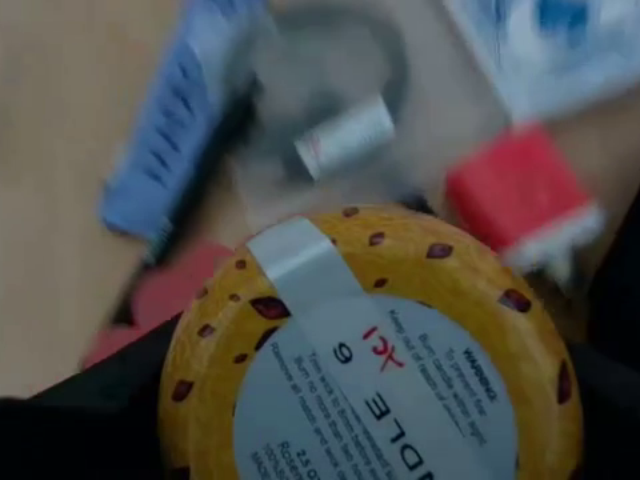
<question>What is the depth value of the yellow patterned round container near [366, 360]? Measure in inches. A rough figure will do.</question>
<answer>roughly 2 inches</answer>
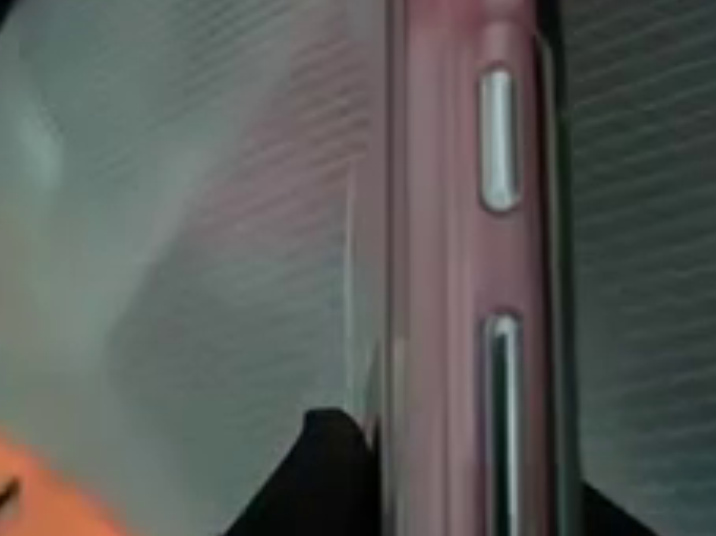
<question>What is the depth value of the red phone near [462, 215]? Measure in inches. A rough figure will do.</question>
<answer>roughly 3 inches</answer>
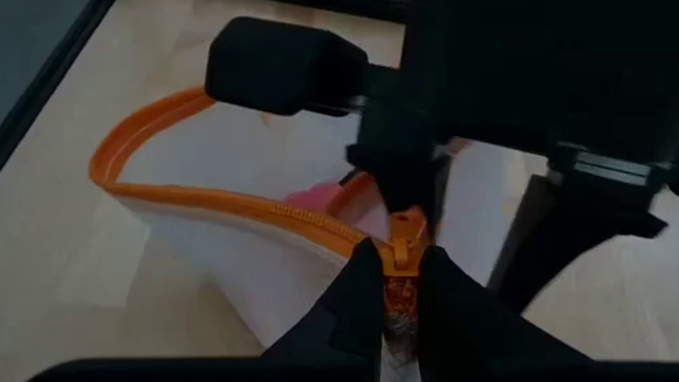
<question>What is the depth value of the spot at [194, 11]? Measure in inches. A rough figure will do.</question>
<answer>roughly 19 inches</answer>
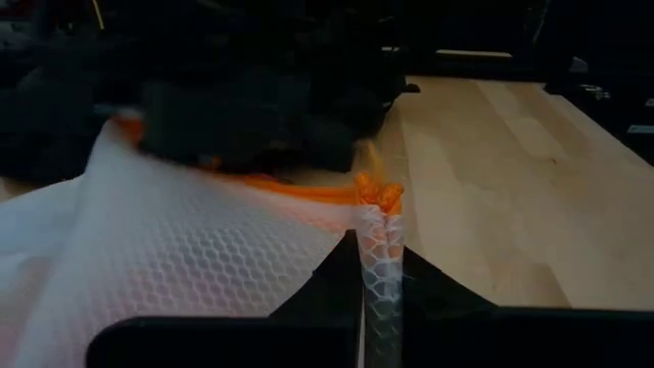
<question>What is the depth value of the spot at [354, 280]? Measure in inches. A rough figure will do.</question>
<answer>roughly 3 inches</answer>
